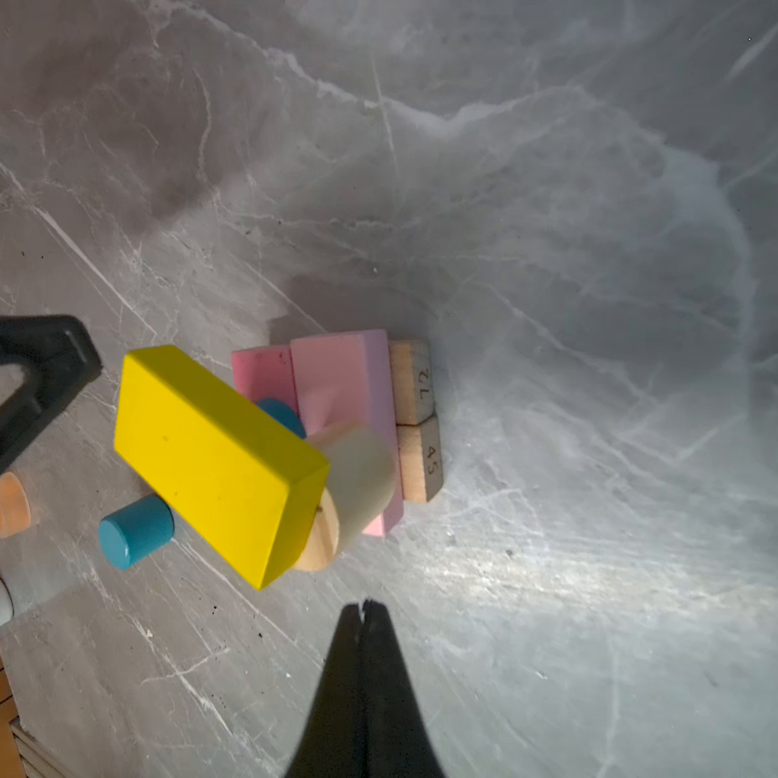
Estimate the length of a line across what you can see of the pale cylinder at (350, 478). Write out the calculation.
Actual size: about 3.4 cm
Opposite edges: (340, 553), (358, 422)
Size in the image = sqrt((358 - 340)^2 + (553 - 422)^2) = 132 px
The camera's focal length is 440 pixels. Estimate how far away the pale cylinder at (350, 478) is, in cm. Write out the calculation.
Distance from the camera = focal length * actual size / size in the image = 440 * 3.4 / 132 = 11.3 cm
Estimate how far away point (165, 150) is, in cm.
20.2
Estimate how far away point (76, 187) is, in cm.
24.8
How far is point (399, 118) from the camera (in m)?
0.140
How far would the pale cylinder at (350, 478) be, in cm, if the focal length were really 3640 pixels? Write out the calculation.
Distance from the camera = focal length * actual size / size in the image = 3640 * 3.4 / 132 = 93.8 cm
